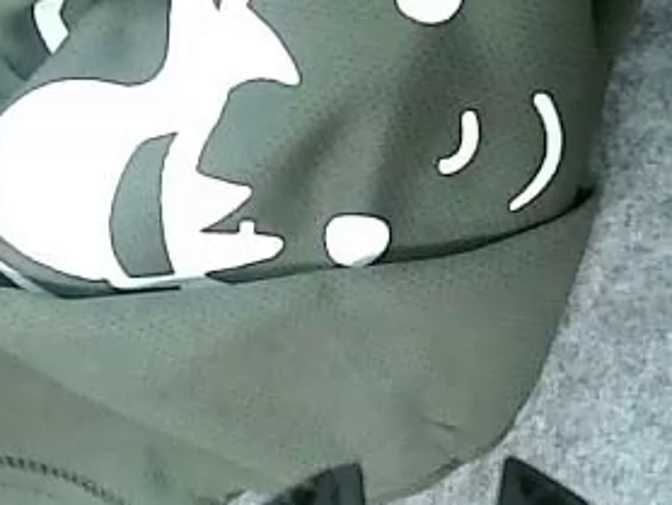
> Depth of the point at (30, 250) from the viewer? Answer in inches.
7.2 inches
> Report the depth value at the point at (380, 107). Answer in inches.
6.7 inches
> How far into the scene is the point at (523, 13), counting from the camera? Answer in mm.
167 millimeters
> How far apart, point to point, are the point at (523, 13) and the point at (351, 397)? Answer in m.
0.072 meters
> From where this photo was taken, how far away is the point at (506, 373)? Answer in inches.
7.7 inches
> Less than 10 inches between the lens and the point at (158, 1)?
Yes
